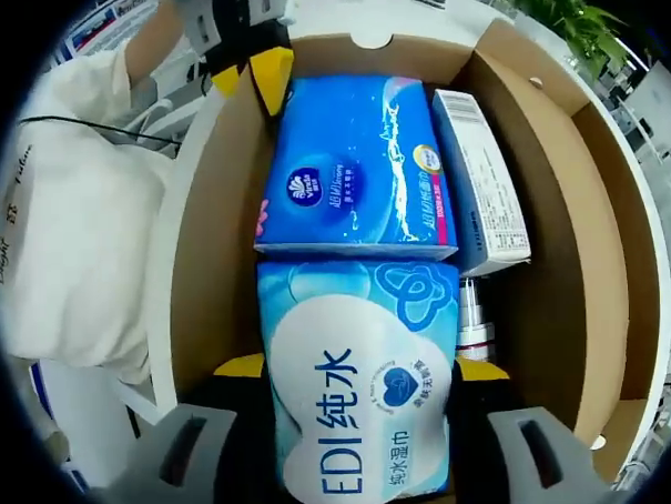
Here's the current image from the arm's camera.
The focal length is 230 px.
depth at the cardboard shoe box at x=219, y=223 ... 9.6 cm
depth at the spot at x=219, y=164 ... 9.2 cm
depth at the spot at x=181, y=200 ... 7.3 cm
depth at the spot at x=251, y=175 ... 12.4 cm
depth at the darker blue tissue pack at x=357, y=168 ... 10.5 cm
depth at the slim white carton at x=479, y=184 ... 9.4 cm
